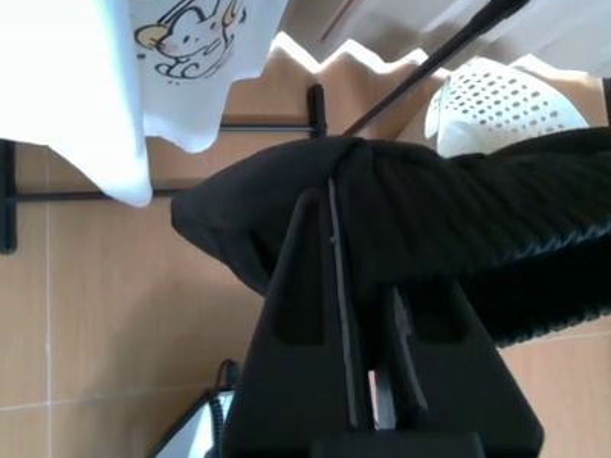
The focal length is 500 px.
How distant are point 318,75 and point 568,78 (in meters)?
0.820

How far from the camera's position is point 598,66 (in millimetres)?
1470

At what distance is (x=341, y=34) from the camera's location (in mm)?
1146

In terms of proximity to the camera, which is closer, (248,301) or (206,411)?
(206,411)

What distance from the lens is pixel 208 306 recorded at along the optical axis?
118.5cm

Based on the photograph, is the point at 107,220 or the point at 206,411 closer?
the point at 206,411

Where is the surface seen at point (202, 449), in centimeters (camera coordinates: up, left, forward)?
(-39.9, 18.5, 91.8)

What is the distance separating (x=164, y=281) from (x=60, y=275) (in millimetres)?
222

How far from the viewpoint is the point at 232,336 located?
118.8 centimetres

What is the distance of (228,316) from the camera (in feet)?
3.915

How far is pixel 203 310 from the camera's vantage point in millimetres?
1182

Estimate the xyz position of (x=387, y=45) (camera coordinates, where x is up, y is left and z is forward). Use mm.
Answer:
(484, -217, 1301)

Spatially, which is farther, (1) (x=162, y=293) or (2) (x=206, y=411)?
(1) (x=162, y=293)

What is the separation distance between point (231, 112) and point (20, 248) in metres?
0.569

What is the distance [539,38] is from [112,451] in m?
1.432

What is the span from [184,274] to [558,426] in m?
1.084

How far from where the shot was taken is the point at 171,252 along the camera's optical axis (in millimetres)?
1184

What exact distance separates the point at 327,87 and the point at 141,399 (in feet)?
2.923

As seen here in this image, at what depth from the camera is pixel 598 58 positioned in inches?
55.87

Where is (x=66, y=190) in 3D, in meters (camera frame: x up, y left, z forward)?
(0.087, 0.528, 1.118)

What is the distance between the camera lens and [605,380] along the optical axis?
1417 mm
